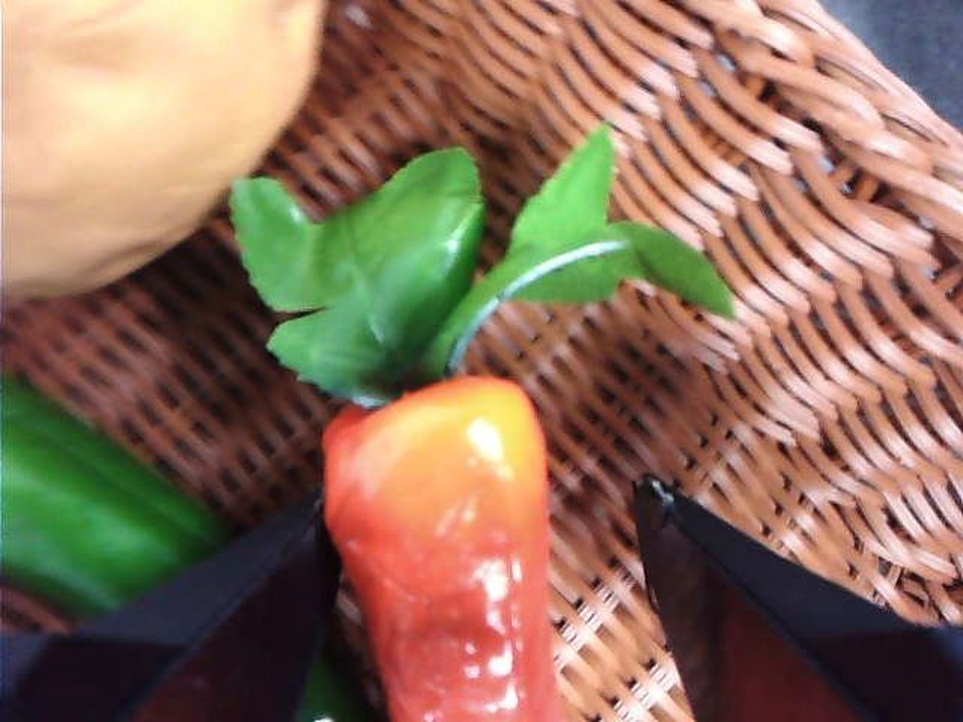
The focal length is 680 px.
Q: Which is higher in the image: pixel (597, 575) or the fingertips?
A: the fingertips
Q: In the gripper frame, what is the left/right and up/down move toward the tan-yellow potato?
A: left: 52 millimeters and up: 70 millimeters
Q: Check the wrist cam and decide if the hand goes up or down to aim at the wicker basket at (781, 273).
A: up
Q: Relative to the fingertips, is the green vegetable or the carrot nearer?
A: the carrot
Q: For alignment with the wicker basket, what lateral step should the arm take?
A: right: 51 millimeters
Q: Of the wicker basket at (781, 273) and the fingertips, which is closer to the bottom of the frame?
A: the fingertips
